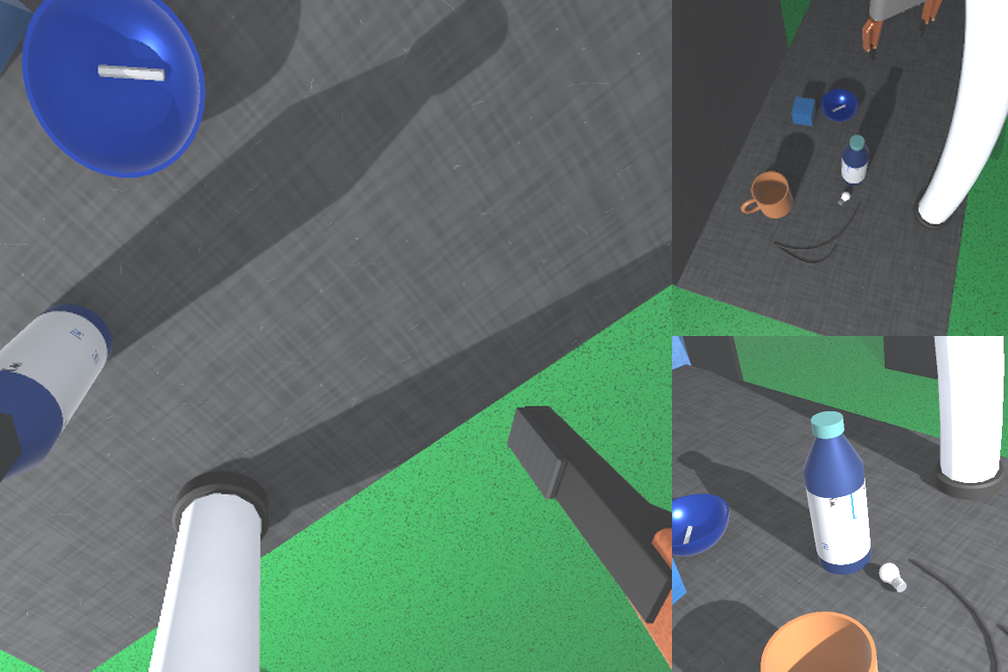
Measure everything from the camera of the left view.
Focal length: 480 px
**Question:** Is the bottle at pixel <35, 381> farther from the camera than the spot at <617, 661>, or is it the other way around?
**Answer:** The spot at <617, 661>

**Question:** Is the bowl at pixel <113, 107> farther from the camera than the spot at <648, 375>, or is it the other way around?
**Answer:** The spot at <648, 375>

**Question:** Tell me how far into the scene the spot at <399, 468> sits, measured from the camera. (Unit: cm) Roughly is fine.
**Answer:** 163 centimetres

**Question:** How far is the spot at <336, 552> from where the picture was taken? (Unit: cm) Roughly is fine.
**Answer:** 177 centimetres

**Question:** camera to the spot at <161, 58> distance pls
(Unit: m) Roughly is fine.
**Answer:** 0.29 metres

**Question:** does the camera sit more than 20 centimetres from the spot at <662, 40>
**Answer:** Yes

